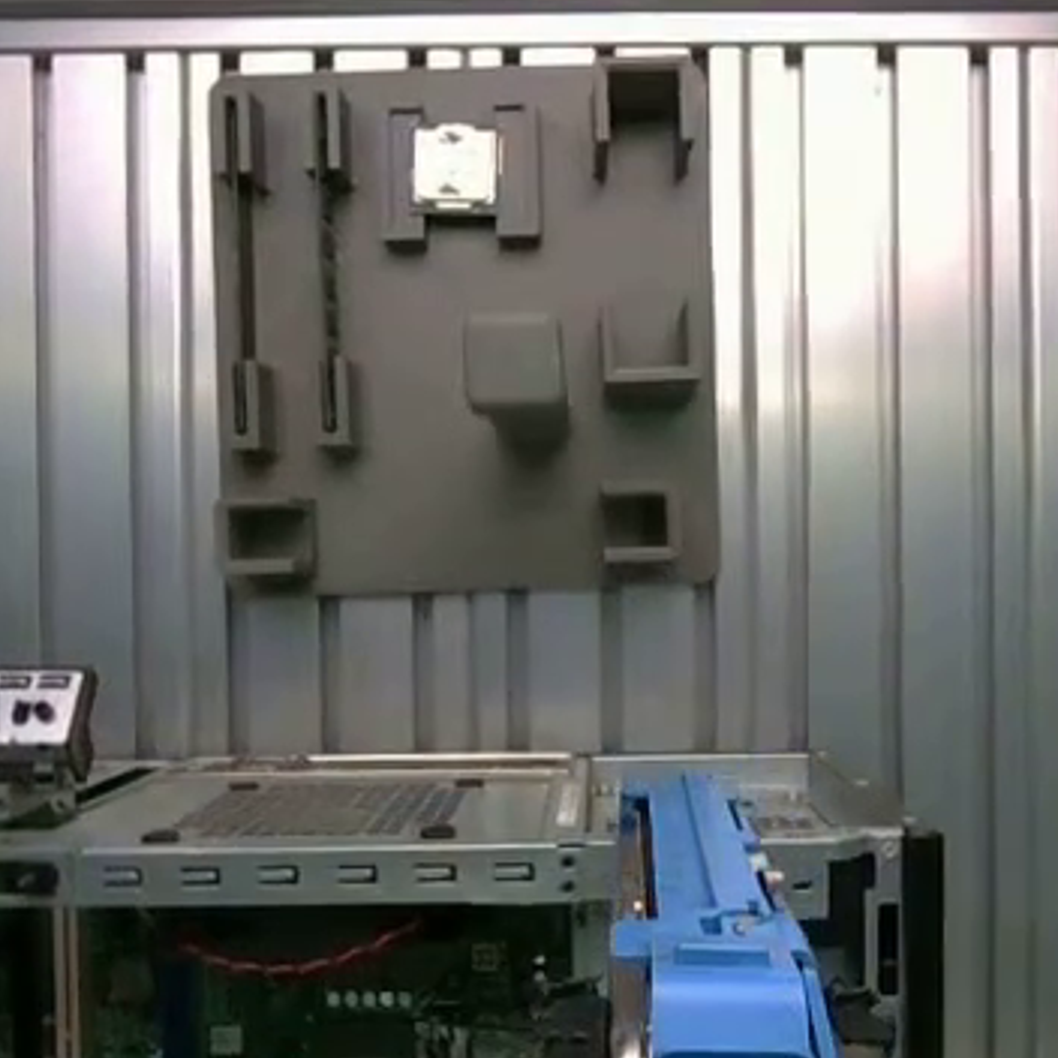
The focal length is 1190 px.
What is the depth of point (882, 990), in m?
0.338
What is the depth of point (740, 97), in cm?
50.2
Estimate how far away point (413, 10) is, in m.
0.503
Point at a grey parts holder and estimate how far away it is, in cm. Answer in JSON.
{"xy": [371, 461], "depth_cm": 49.4}
